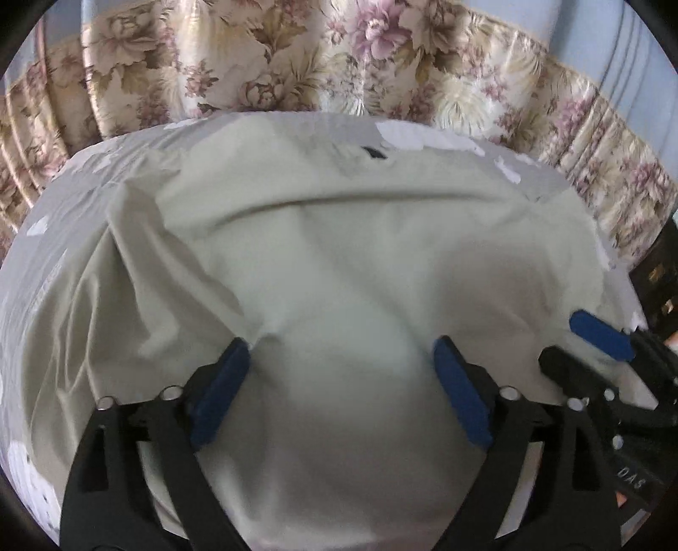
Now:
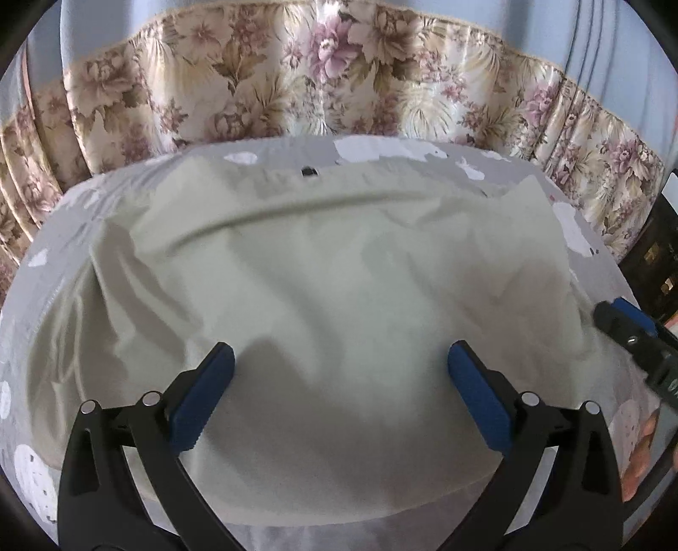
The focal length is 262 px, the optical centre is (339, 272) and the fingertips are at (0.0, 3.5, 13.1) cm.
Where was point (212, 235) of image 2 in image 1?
[269, 213]
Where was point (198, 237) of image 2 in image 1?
[251, 214]
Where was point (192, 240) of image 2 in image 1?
[243, 216]
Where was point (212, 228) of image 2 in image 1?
[271, 205]
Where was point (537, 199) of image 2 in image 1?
[577, 211]
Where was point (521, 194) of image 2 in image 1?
[564, 203]
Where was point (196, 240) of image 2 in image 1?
[247, 216]
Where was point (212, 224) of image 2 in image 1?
[272, 200]
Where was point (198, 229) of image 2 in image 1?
[253, 203]
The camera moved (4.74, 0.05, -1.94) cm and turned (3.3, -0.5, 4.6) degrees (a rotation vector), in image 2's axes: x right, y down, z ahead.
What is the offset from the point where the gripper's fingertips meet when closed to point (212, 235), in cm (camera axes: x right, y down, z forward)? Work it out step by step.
Same point in image 1: (269, 213)
Lens distortion: too large to triangulate
Estimated depth ≈ 15.2 cm
Right of the camera ≈ -8.0 cm
Down from the camera ≈ -2.3 cm
Offset = (right, down, depth) - fingertips = (-8.0, -2.3, 15.2) - (0.0, 3.5, 13.1) = (-8.0, -5.8, 2.1) cm
Between the fingers? no
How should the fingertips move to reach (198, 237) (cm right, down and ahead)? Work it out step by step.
Same point in image 1: (251, 214)
Lens distortion: too large to triangulate
Estimated depth ≈ 15.1 cm
Right of the camera ≈ -9.1 cm
Down from the camera ≈ -2.2 cm
Offset = (right, down, depth) - fingertips = (-9.1, -2.2, 15.1) - (0.0, 3.5, 13.1) = (-9.1, -5.7, 2.0) cm
Between the fingers? no
